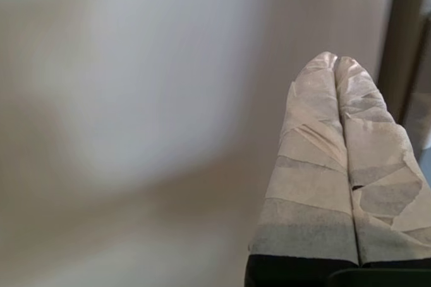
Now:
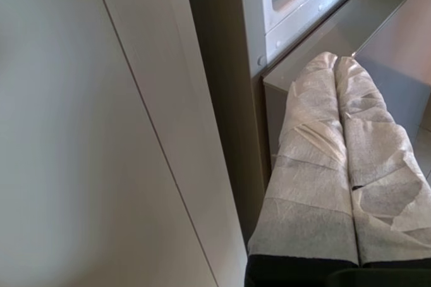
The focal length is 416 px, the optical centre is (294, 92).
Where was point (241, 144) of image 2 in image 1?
[389, 77]
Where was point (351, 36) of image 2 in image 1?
out of view
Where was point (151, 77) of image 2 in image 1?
out of view
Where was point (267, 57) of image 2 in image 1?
out of view
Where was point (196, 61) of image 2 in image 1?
out of view
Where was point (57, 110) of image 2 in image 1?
out of view
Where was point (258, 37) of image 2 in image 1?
out of view
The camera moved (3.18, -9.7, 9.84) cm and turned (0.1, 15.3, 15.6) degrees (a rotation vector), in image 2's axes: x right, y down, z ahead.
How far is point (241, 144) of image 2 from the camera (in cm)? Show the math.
In image 1: (389, 77)
Lens distortion: small
Corrected for the turn = (389, 77) rotated by (-0.1, -15.3, -15.6) degrees = (270, 69)
Parallax in y = 69 - 144 = -75 px
Pixels from centre = 69 - 92 = -23 px
Depth = (focal length × move down - pixels from centre × move ahead) / parallax = (416 × (-9.7) - (-23) × 9.84) / (-75) = (-4035.2 - (-226.32)) / (-75) = -3808.88 / (-75) = 50.8 cm
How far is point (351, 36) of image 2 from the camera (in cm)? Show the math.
In image 1: out of view, so can't triangulate
Depth ≈ 47.8 cm
